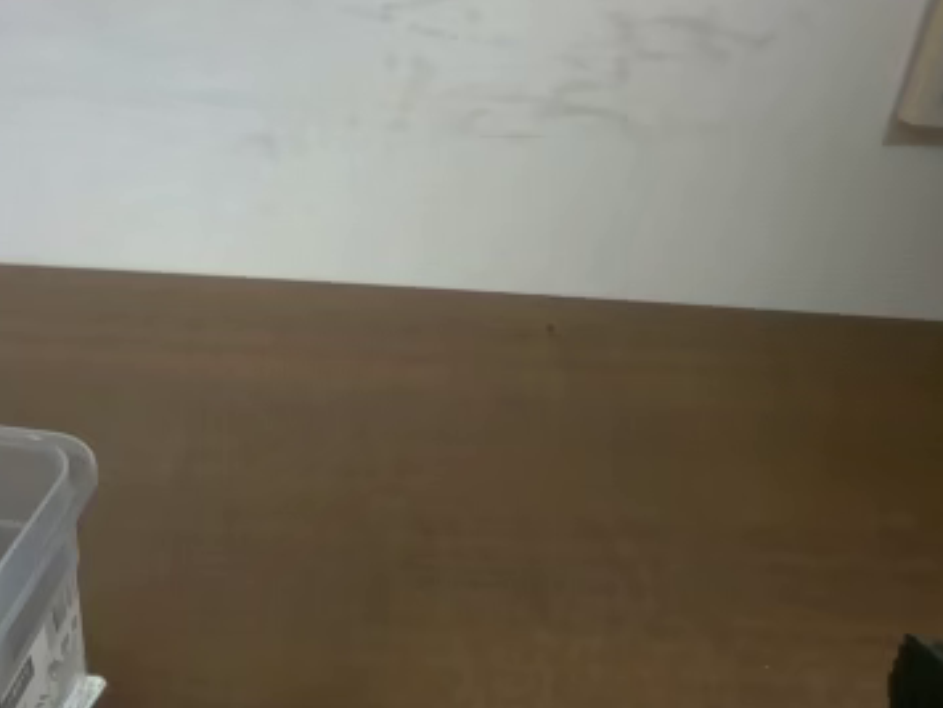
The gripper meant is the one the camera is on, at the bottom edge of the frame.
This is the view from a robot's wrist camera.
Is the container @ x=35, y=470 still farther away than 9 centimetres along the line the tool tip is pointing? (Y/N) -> Y
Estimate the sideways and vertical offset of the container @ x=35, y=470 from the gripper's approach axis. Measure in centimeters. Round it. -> left: 11 centimetres, down: 6 centimetres
